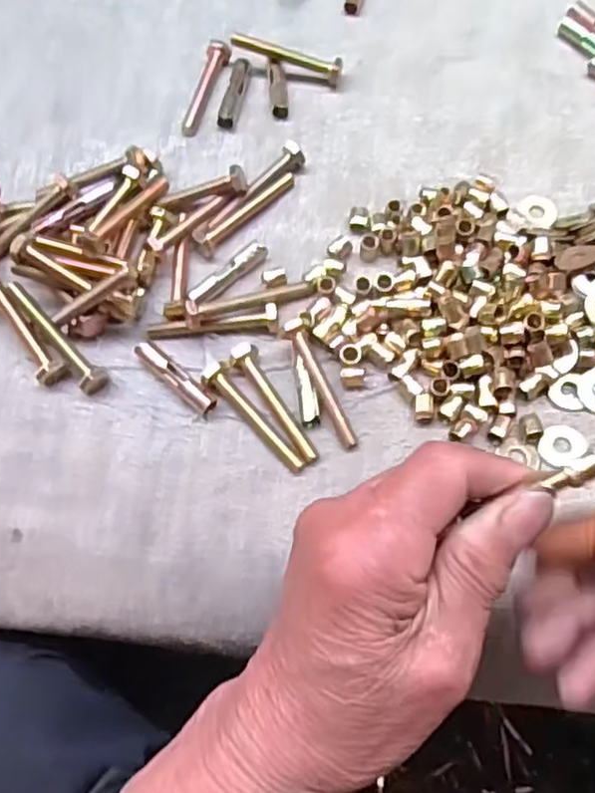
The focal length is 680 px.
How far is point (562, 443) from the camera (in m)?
0.312
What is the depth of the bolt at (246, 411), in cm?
31.7
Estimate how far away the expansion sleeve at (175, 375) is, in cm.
32.5
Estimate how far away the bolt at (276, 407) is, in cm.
32.0
